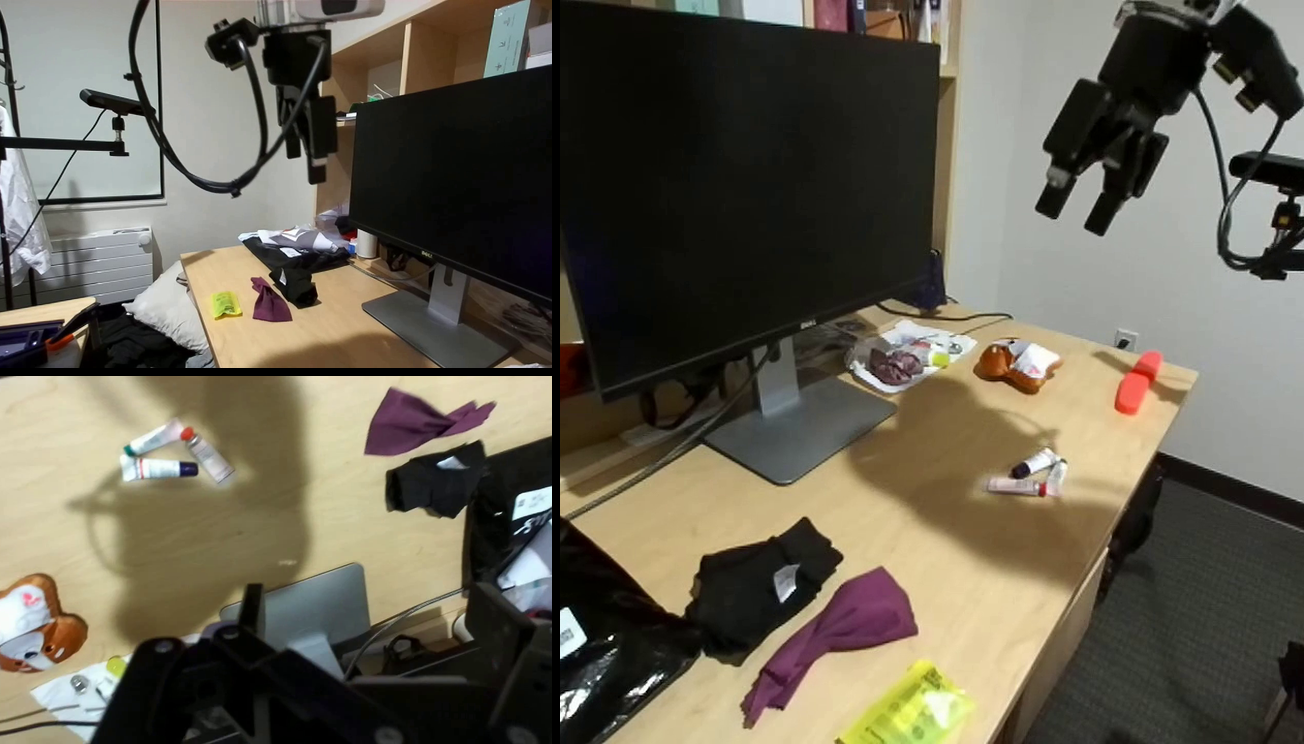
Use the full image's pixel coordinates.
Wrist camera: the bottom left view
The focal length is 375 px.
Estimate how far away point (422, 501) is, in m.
0.528
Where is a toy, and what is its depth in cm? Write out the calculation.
Position in the image: (28, 626)
Opposite edges: (13, 583), (42, 671)
Apparent size = √((42 − 13)² + (671 − 583)²) = 93 px
True size ≈ 11.8 cm
Depth = focal length × true size / apparent size = 375 × 11.8 / 93 = 47.6 cm
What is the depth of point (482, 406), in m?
0.535
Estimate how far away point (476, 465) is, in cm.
52.1
